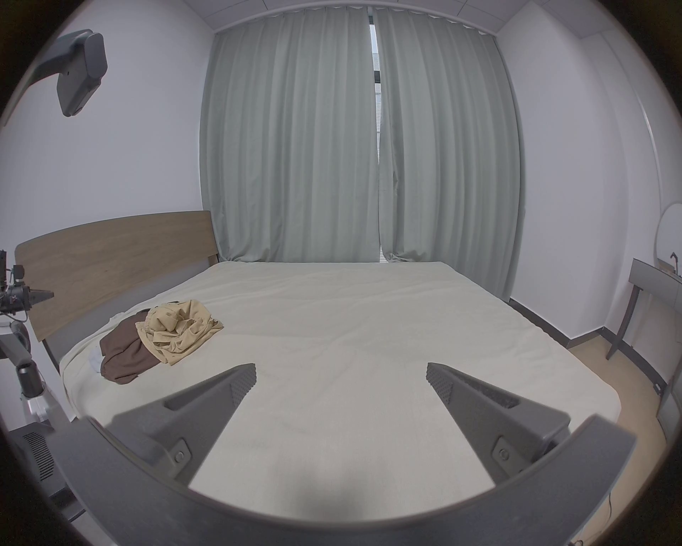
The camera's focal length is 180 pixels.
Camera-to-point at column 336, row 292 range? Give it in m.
0.90 m
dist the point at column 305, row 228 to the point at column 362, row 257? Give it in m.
0.51 m
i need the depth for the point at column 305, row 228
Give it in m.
1.44 m
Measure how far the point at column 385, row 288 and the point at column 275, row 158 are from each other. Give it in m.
1.26 m
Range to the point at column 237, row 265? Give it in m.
1.41 m
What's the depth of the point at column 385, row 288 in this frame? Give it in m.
0.94 m
